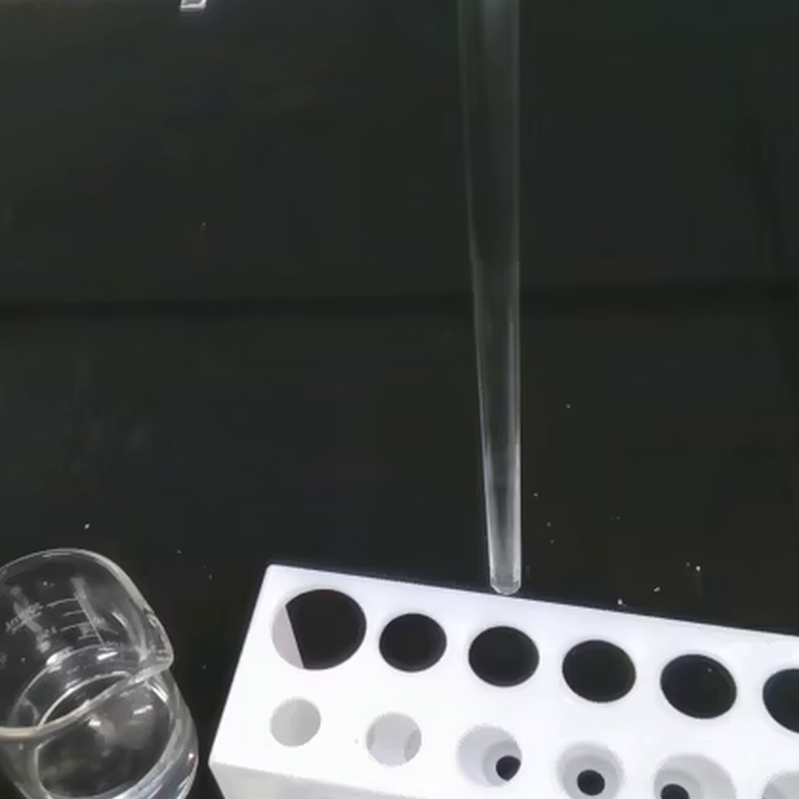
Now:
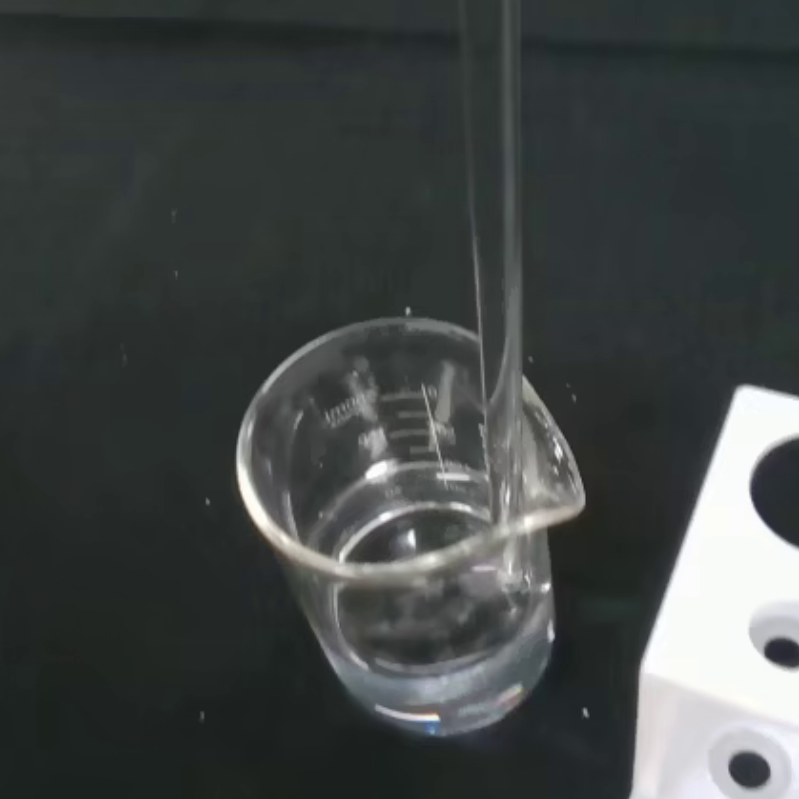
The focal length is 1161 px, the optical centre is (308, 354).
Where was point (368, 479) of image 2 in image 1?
[49, 667]
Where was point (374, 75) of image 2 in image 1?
[47, 340]
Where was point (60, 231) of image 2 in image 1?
out of view
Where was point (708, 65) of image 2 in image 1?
[289, 311]
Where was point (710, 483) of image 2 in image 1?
[250, 631]
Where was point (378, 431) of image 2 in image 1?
[49, 630]
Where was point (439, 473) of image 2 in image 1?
[98, 653]
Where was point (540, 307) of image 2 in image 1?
[180, 511]
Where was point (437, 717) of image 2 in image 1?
out of view
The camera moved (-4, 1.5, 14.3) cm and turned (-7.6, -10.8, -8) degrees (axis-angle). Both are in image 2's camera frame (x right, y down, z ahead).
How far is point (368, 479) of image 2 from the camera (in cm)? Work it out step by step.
Match in image 1: (49, 667)
Lens distortion: small
Corrected for the turn = (49, 667) rotated by (7.6, 10.8, 8) degrees = (247, 479)
Shift in x = 247 - 368 = -121 px
Pixels from centre = 247 - 308 = -61 px
Depth = (focal length * move right - pixels from centre * move ahead) / shift = (1161 * (-4) - (-61) * 14.3) / (-121) = (-4644 - (-872.3)) / (-121) = -3771.7 / (-121) = 31.2 cm
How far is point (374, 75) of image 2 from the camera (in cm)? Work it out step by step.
Match in image 1: (47, 340)
Lens distortion: small
Corrected for the turn = (47, 340) rotated by (7.6, 10.8, 8) degrees = (283, 166)
Shift in x = 283 - 374 = -91 px
Pixels from centre = 283 - 308 = -25 px
Depth = (focal length * move right - pixels from centre * move ahead) / shift = (1161 * (-4) - (-25) * 14.3) / (-91) = (-4644 - (-357.5)) / (-91) = -4286.5 / (-91) = 47.1 cm
